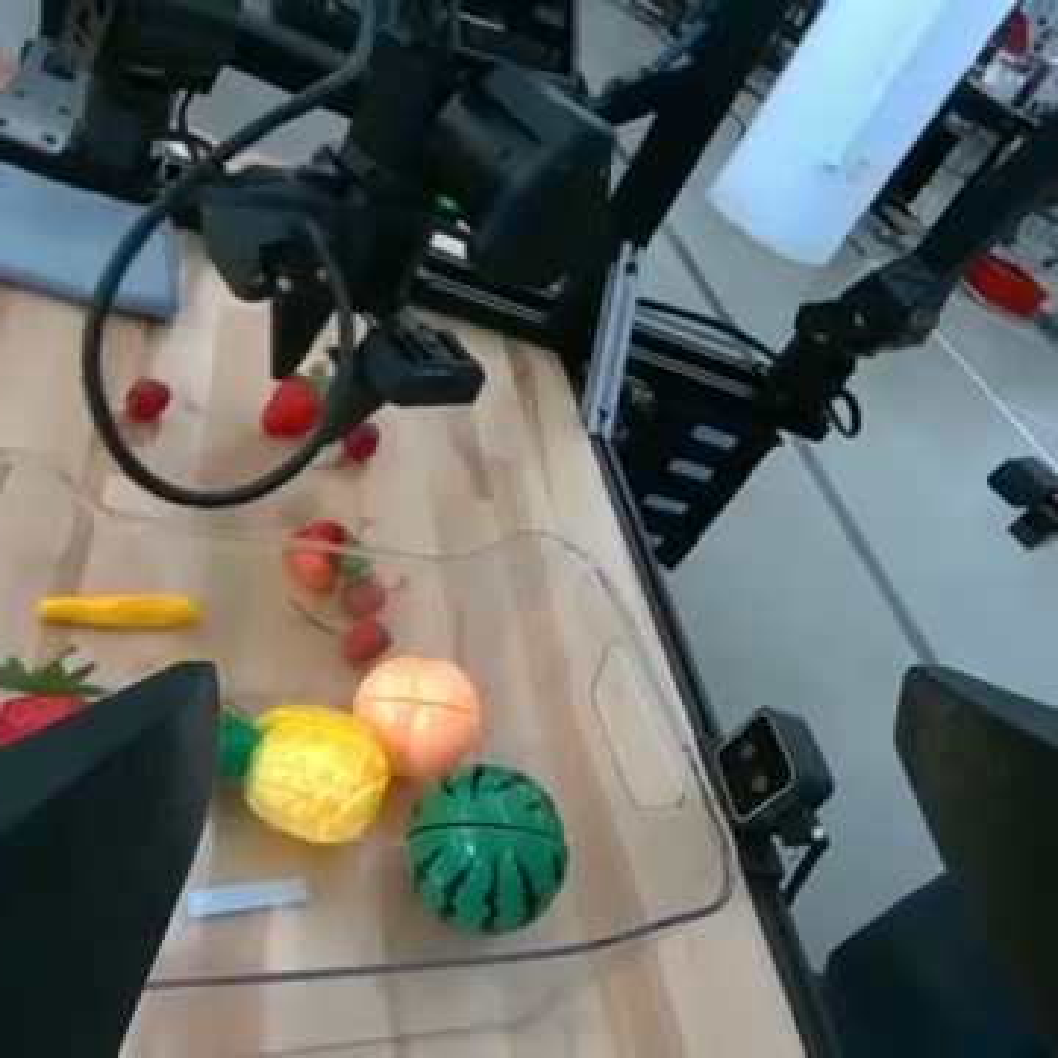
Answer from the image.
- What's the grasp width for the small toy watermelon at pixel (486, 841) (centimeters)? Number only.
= 5.8
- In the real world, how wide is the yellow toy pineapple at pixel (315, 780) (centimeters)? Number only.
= 5.0
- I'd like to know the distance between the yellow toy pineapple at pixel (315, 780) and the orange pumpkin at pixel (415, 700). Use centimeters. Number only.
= 5.6
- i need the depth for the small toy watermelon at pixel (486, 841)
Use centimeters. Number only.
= 34.6
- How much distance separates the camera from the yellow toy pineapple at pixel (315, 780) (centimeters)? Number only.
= 35.1
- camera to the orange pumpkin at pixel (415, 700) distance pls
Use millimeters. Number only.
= 388
